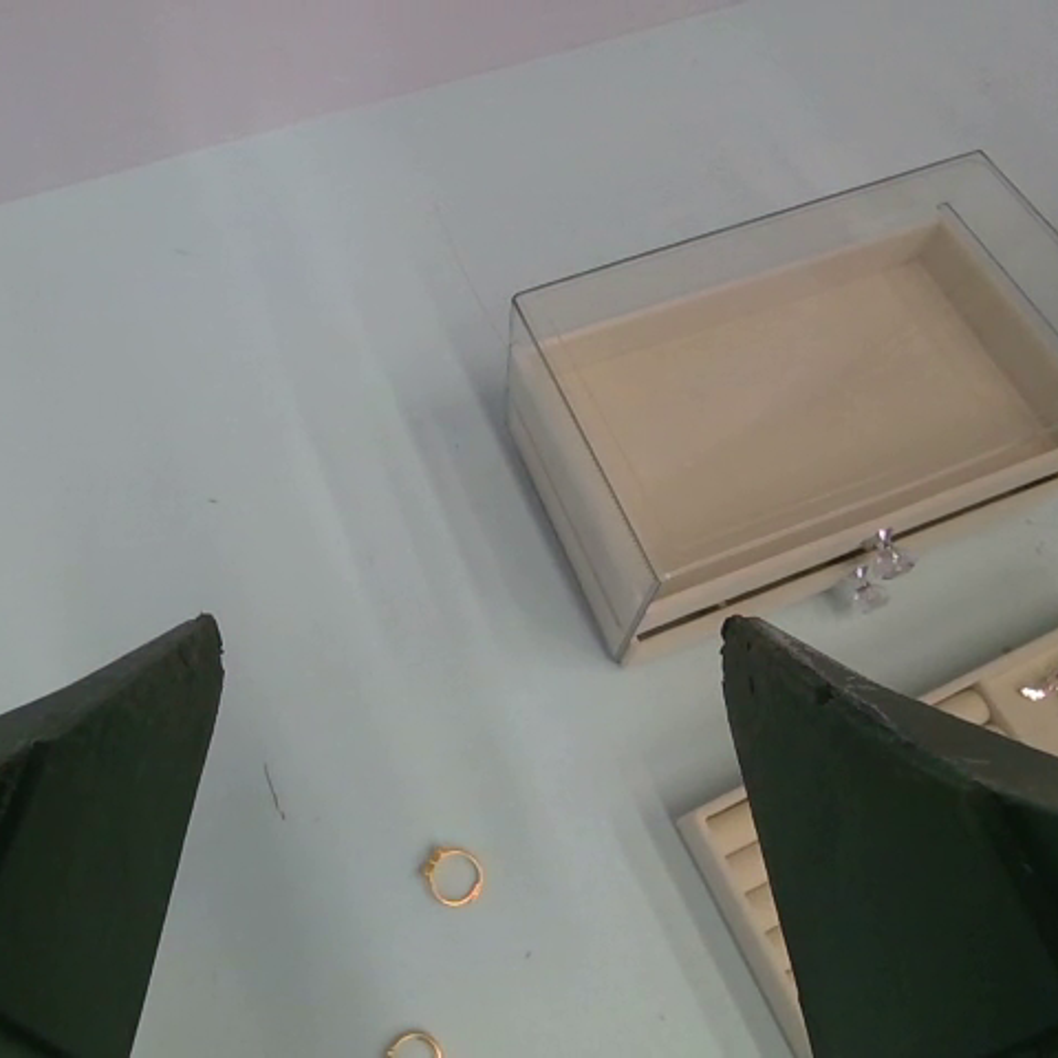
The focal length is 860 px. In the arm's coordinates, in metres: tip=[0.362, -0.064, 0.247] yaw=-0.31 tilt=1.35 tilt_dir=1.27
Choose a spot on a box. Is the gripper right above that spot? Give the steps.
Box: at (893, 353)
Where the gripper would land: (482, 833)
Offset right in the picture: about 0.199 m
Offset up in the picture: about 0.212 m
Picture right, in the arm's axes = (cos(yaw), sin(yaw)) = (cos(-0.31), sin(-0.31)) = (0.952, -0.305)
Picture up, in the arm's axes = (-sin(yaw), cos(yaw)) = (0.305, 0.952)
Move = offset right * picture right + offset up * picture up = 0.199 * (0.952, -0.305) + 0.212 * (0.305, 0.952) = (0.254, 0.141) m
New position = tip + move = (0.362, -0.064) + (0.254, 0.141) = (0.616, 0.077) m
Distance to move = sqrt(0.254^2 + 0.141^2) = 0.291 m
Lined up (within 0.02 m)? 0.291 >= 0.02, so no
